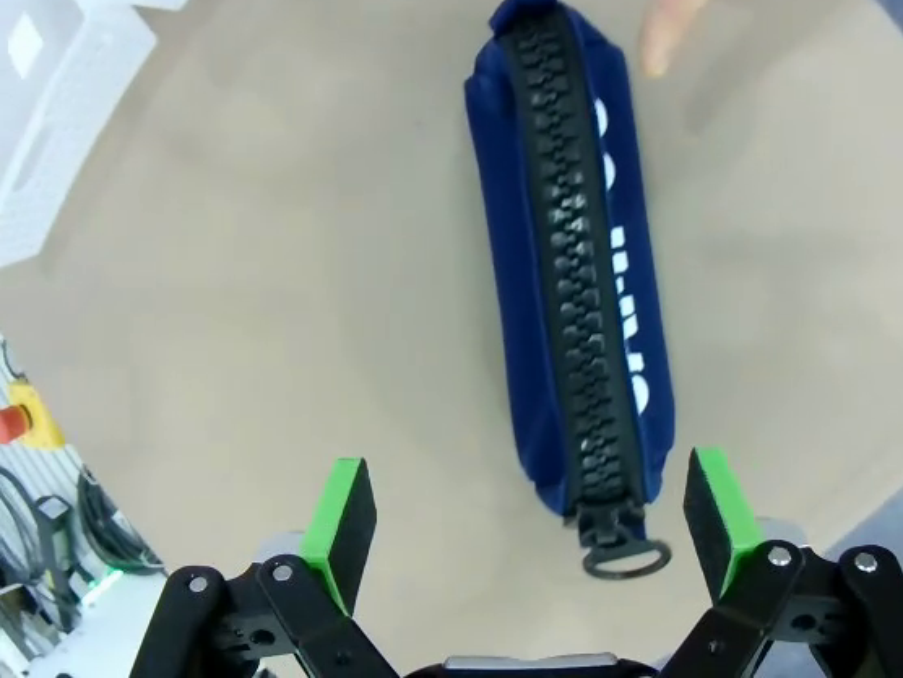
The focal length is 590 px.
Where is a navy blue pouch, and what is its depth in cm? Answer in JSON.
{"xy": [546, 88], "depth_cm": 18.9}
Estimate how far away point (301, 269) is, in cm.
30.8
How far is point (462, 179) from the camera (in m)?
0.289
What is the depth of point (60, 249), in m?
0.333
